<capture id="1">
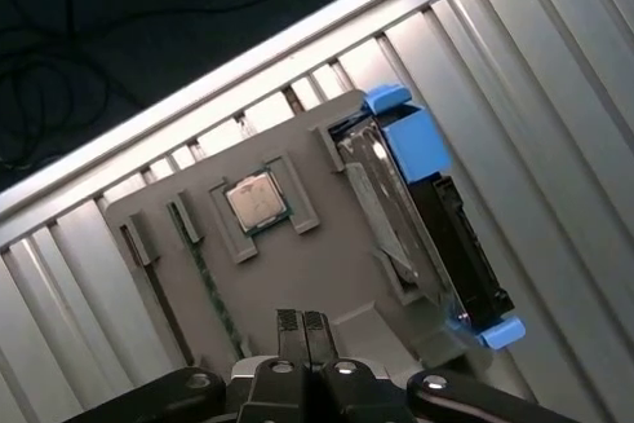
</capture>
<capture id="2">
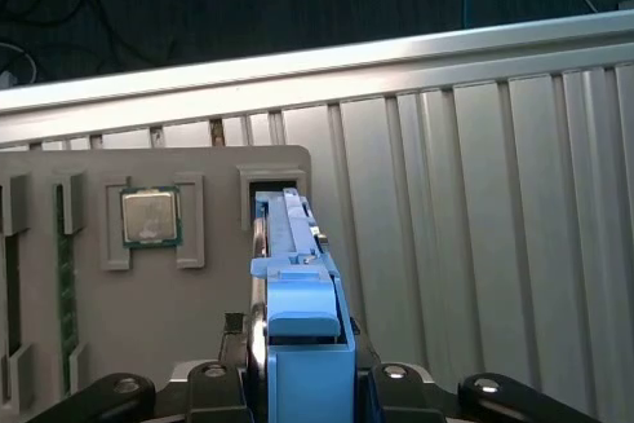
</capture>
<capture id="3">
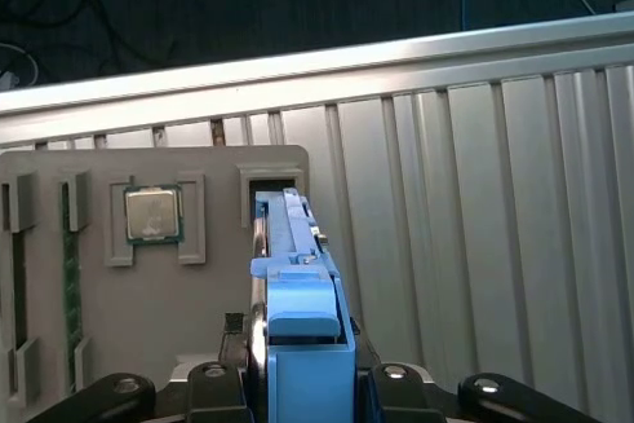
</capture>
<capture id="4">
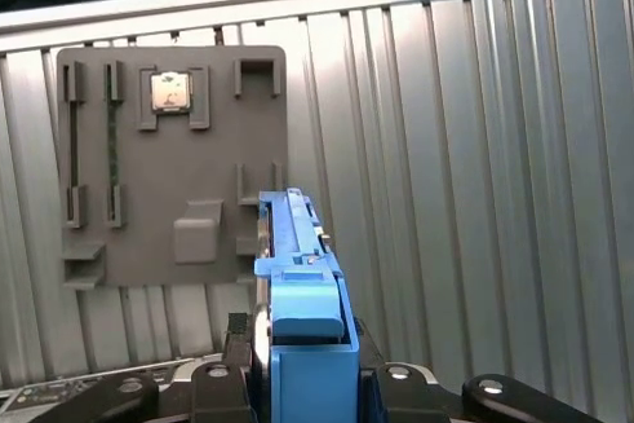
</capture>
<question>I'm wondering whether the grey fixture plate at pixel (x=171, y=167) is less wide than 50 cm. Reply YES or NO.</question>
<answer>YES</answer>
